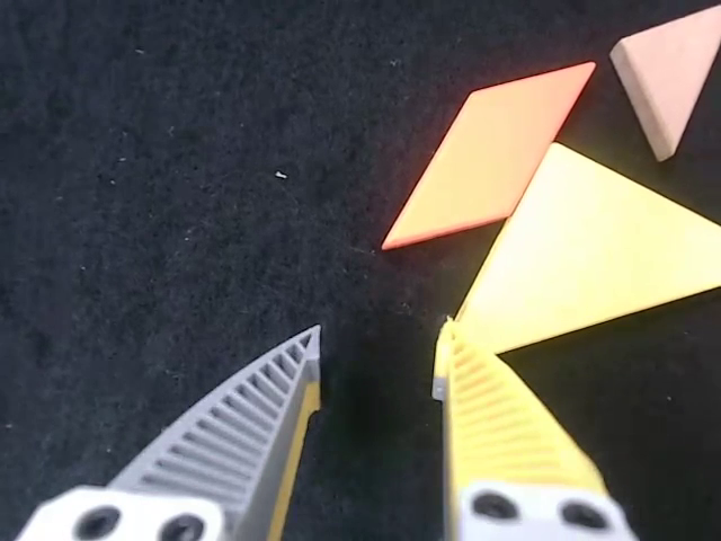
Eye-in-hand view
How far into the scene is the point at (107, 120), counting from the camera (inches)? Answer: ~5.8 inches.
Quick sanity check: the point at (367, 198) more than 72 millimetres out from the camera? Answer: Yes.
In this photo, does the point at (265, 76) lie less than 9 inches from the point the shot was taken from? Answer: Yes.
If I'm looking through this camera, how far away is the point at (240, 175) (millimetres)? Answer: ~144 millimetres.
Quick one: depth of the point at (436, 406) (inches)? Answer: ~5.4 inches.
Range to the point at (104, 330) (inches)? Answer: ~5.5 inches.
